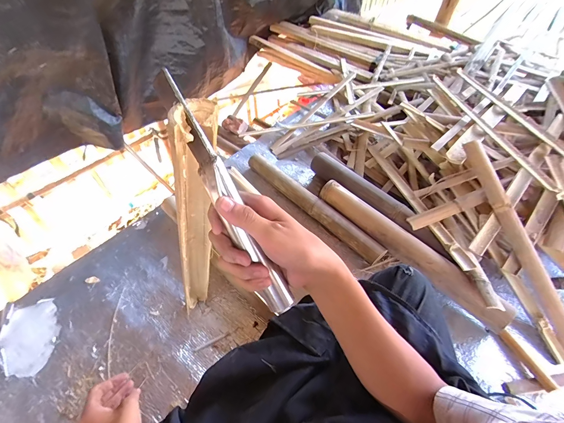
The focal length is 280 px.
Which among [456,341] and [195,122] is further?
[456,341]

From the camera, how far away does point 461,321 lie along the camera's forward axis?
0.653 metres

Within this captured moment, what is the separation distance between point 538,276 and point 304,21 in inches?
60.66

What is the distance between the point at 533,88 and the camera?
101.7 centimetres

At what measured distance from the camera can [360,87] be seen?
116.3 centimetres

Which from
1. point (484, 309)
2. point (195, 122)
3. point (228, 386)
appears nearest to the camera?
point (195, 122)

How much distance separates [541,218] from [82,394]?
42.23 inches

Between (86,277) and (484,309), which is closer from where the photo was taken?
(484,309)

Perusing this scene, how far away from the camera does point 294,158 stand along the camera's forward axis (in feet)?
3.311

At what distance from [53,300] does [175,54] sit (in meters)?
0.891

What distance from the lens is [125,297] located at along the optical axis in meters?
0.663

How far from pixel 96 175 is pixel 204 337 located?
1055 mm

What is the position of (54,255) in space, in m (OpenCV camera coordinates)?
(-1.025, 0.198, 1.281)

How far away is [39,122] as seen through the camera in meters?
0.919

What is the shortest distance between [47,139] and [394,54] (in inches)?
56.66

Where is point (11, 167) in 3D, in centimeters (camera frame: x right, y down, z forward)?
(-91.6, -14.9, 96.2)

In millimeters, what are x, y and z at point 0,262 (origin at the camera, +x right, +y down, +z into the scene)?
(-1005, 184, 1013)

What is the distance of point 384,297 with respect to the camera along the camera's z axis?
0.498m

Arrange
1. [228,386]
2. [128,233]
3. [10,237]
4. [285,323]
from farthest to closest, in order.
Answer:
1. [10,237]
2. [128,233]
3. [285,323]
4. [228,386]

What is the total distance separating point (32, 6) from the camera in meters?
0.691

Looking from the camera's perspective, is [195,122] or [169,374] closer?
[195,122]

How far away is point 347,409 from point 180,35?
121.7 centimetres

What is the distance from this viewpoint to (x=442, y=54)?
1256 millimetres
